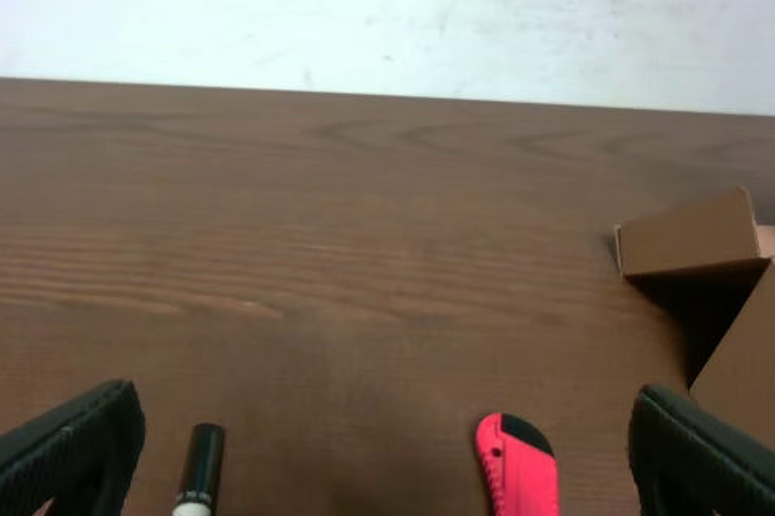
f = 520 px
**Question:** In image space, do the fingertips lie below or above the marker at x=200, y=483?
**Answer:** above

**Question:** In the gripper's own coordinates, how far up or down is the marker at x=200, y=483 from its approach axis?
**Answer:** 12.6 centimeters down

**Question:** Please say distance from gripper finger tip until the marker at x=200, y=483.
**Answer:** 16.9 centimeters

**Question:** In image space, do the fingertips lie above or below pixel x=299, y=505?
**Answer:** above

